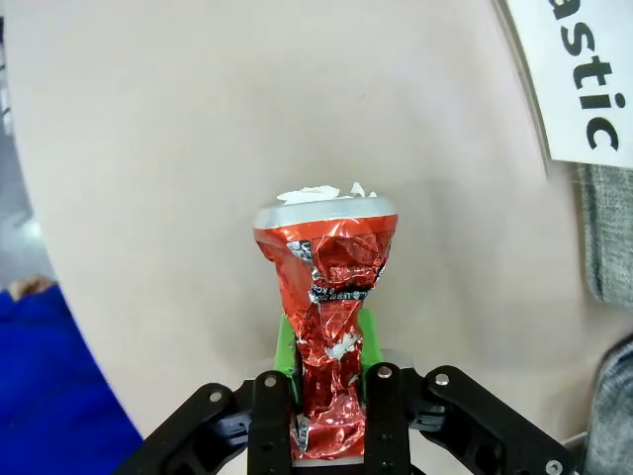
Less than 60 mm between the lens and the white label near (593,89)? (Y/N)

N.

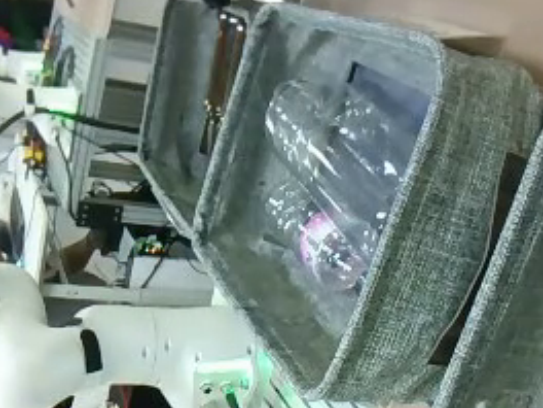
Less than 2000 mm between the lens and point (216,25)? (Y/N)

Y.

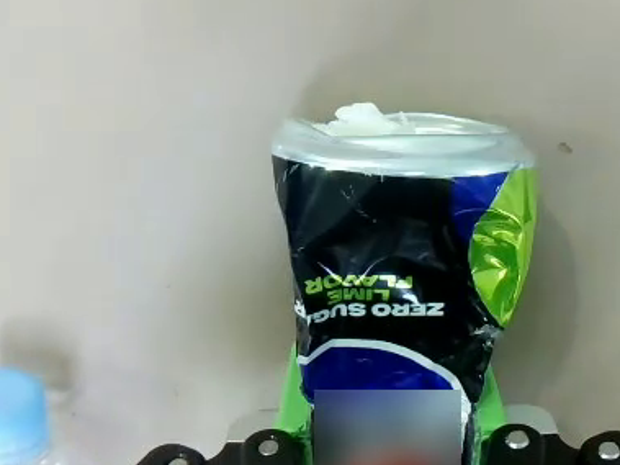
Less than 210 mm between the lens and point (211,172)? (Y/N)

Y.

